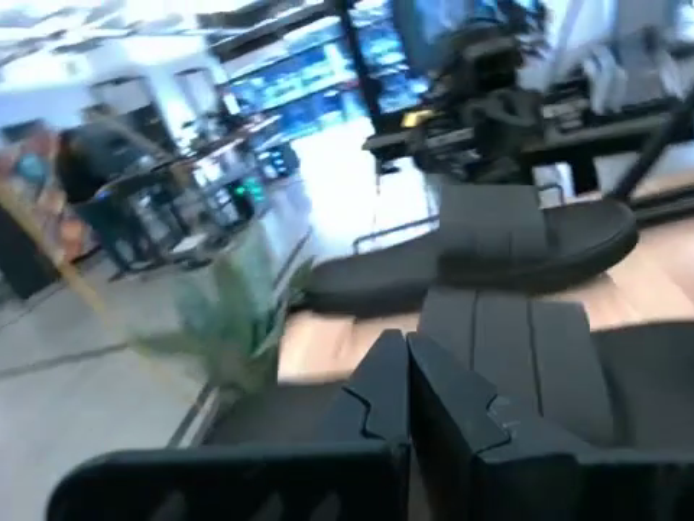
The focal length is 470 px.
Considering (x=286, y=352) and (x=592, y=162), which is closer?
(x=286, y=352)

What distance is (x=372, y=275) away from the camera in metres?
0.382

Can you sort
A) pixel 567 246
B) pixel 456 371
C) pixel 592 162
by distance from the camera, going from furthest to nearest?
pixel 592 162, pixel 567 246, pixel 456 371

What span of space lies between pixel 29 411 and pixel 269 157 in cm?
294.5

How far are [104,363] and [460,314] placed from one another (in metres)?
3.336

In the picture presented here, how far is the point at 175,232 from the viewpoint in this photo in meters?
4.238

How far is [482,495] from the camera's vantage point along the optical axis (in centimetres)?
5.8

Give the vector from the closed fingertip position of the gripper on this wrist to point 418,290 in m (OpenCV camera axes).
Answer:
(0.041, 0.002, 0.244)

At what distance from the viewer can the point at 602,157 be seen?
85.7 cm

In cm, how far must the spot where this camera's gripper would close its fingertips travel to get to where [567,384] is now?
9.7

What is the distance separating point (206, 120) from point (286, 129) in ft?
2.731

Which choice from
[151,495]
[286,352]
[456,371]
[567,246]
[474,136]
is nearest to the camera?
[151,495]

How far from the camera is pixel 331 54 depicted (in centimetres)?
453.4

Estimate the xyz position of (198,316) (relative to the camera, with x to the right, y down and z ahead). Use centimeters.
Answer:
(-12.8, 4.8, 40.9)

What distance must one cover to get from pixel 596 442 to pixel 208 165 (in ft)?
15.213

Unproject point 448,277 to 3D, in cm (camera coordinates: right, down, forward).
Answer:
(7.5, 1.2, 34.1)

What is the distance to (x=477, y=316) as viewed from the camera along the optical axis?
0.210 m

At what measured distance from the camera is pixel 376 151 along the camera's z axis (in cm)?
115.1

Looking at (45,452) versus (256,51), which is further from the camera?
(256,51)

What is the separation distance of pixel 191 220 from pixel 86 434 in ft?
7.400

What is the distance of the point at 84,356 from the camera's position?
3.277 metres

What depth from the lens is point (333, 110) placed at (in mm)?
4675

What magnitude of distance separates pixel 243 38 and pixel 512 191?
4819 millimetres

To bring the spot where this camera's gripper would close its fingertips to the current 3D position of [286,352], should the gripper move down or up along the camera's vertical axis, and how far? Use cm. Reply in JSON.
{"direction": "down", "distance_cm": 5.5}

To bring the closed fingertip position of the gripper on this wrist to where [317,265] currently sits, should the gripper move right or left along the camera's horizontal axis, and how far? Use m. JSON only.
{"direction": "left", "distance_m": 0.040}

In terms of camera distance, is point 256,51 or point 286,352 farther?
point 256,51

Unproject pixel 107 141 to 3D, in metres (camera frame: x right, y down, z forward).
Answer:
(-2.026, -1.011, 4.026)
